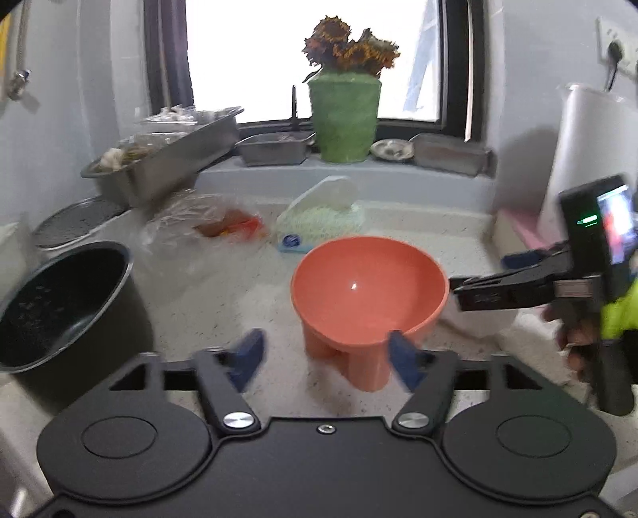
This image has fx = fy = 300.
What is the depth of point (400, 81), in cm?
54.2
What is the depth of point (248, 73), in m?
0.586
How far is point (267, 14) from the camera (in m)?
0.491
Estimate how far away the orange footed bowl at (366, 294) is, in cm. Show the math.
Physical span: about 14.6 cm
Edge pixels: (319, 362), (403, 241)
Span in pixels = sqrt((403 - 319)^2 + (362 - 241)^2) = 147 px
Distance from the camera = focal length * physical span / span in pixels = 300 * 14.6 / 147 = 29.8 cm
